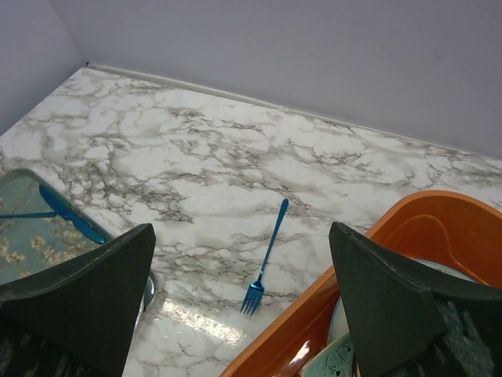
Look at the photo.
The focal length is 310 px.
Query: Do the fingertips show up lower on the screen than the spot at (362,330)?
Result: no
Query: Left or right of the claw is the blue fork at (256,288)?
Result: right
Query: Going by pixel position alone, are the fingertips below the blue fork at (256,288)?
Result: no
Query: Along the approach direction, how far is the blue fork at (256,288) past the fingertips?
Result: ~10.7 cm
